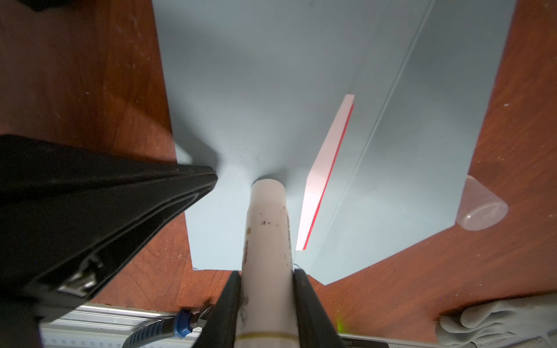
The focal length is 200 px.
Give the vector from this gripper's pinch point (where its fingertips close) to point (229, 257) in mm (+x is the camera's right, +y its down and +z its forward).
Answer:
(-33, 23, 82)

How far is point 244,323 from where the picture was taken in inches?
2.51

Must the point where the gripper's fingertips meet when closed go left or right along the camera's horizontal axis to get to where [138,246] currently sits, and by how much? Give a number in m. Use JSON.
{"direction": "left", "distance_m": 0.065}

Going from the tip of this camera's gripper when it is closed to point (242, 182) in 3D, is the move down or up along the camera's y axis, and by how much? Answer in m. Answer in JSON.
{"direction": "up", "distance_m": 0.042}

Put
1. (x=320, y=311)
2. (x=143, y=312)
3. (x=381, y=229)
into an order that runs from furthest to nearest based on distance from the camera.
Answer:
(x=143, y=312) > (x=381, y=229) > (x=320, y=311)

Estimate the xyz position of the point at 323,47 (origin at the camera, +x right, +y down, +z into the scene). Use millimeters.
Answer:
(25, -51, 87)

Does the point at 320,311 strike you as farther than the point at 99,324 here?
No

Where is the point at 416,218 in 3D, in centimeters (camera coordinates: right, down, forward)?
(11.8, 3.6, 15.4)

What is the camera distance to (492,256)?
0.629 ft

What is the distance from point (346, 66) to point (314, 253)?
0.144 meters

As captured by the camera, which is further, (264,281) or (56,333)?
(56,333)

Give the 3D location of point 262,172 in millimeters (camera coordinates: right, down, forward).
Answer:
(-3, 2, 124)

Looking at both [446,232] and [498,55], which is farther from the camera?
[446,232]

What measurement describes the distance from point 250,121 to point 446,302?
336mm

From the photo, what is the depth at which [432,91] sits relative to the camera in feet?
0.326

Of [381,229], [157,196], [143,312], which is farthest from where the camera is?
[143,312]

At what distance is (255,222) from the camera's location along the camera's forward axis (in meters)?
0.101

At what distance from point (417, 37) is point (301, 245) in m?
0.146

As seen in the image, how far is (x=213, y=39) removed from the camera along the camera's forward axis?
0.084 m

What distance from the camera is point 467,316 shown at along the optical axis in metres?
0.251

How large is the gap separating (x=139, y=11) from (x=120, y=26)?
0.42 inches

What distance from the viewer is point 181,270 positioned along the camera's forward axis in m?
0.187

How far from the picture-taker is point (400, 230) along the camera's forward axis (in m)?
0.162

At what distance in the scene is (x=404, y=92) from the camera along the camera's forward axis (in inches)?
3.91

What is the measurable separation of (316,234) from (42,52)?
18.6 cm

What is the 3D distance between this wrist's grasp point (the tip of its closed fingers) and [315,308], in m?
0.035

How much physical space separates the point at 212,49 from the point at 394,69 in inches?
3.35
